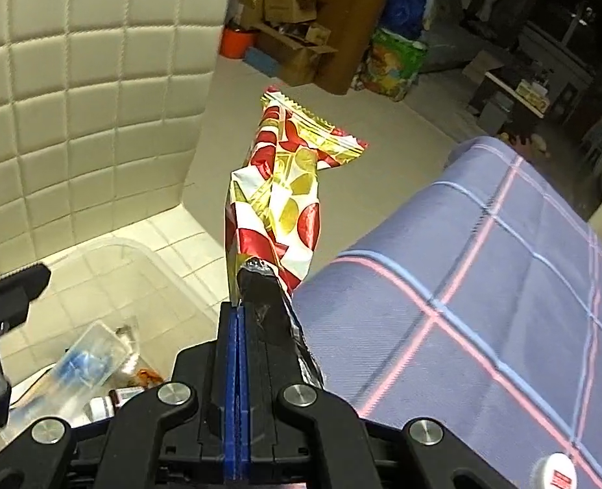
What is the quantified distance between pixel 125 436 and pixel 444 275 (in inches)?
9.56

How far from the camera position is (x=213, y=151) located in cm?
149.7

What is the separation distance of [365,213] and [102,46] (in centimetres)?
133.3

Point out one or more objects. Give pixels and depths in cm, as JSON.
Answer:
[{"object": "snack wrapper", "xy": [282, 195], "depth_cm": 16.2}]

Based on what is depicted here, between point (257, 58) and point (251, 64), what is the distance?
0.066 meters

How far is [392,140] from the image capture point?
2.088 m

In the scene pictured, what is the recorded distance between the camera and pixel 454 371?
21.5 cm

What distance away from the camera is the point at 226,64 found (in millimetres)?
2012

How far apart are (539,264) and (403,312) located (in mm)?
196

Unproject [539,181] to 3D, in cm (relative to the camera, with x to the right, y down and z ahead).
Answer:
(33.2, -7.9, 47.6)

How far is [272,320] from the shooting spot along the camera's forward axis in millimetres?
113

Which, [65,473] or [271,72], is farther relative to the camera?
[271,72]

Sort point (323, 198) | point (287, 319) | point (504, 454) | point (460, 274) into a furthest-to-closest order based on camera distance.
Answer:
point (323, 198), point (460, 274), point (504, 454), point (287, 319)

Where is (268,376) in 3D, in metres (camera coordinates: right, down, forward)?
(-0.007, 0.031, 0.092)

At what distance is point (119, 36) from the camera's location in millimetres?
339

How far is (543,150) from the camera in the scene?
3165mm

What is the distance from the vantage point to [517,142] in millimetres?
2805

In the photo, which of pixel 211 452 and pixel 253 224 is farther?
pixel 253 224
